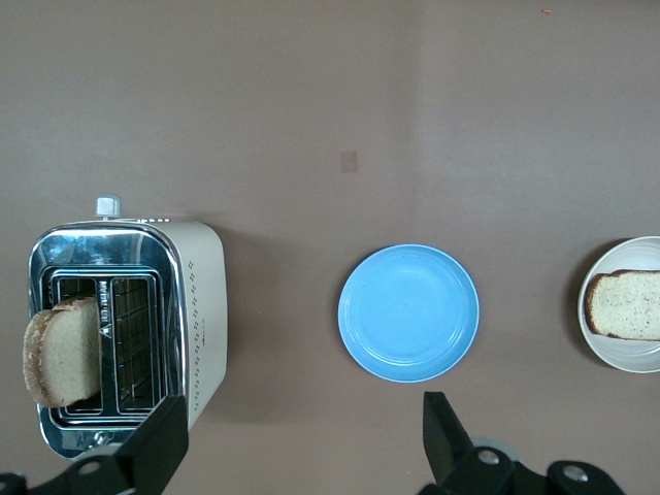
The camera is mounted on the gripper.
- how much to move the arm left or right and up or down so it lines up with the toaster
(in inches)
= left 6.6, up 0.9
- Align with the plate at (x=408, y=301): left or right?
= right
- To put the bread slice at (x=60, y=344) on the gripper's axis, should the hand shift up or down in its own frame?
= down
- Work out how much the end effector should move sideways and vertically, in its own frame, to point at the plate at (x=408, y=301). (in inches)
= right 4.6, down 1.8
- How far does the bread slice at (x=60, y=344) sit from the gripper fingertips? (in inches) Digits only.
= 12.6
